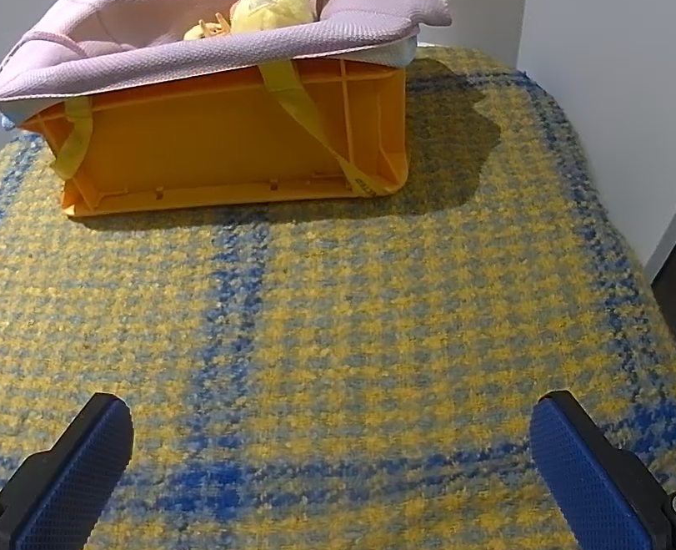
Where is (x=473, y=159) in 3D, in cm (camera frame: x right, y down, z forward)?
(11.3, -9.5, 40.9)

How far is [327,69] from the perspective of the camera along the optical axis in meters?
0.29

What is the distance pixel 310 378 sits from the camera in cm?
30.5

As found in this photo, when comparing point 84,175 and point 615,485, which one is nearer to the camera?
point 615,485

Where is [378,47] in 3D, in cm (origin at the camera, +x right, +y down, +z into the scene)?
(2.4, -13.3, 27.8)

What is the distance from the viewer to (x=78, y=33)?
0.35 meters

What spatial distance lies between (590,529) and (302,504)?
0.21 meters

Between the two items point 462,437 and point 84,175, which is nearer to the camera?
point 462,437

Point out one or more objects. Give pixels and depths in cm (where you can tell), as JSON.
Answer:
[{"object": "crate", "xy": [232, 140], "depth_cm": 34.7}, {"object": "loose bag", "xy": [223, 15]}]

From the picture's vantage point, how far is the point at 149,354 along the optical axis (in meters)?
0.32

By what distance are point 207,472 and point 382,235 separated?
0.20 meters

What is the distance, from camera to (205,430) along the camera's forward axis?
286 millimetres

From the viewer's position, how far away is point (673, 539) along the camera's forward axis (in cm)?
6.0

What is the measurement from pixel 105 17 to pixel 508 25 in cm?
46.2

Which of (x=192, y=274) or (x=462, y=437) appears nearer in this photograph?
(x=462, y=437)

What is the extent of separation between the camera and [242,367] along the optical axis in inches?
12.24

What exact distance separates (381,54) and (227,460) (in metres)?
0.25

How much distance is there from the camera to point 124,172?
36.6cm
